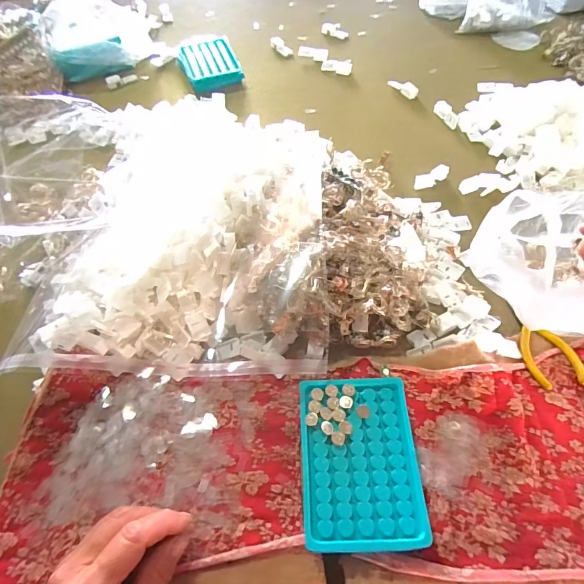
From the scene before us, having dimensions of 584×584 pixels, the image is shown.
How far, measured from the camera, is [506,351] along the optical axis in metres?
0.403

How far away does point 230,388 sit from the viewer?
39.7 cm

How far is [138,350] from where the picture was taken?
406 mm

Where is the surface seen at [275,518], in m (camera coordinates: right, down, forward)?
(-0.014, 0.191, 0.336)

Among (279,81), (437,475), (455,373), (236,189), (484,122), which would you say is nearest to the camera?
(437,475)

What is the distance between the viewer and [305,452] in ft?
1.110

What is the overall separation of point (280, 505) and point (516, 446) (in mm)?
216

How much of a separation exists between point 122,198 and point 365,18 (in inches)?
26.87

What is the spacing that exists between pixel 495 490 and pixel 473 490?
1.8cm

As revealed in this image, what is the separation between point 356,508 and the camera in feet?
1.029

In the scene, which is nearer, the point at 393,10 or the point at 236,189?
the point at 236,189

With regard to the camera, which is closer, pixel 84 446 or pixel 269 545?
pixel 269 545

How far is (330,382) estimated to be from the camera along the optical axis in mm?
368

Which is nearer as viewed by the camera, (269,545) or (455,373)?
(269,545)

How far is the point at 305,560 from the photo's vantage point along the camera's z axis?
1.037 ft

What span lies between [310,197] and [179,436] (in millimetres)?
325

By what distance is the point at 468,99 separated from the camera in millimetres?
664

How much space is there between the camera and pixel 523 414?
0.370m

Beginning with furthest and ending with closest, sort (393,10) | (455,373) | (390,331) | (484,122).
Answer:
(393,10)
(484,122)
(390,331)
(455,373)

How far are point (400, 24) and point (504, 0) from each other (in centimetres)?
20.2

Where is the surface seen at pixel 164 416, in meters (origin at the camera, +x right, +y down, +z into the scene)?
(-0.122, 0.120, 0.383)

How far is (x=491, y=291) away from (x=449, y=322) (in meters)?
0.064

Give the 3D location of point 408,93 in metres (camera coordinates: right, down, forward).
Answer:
(0.199, -0.340, 0.680)
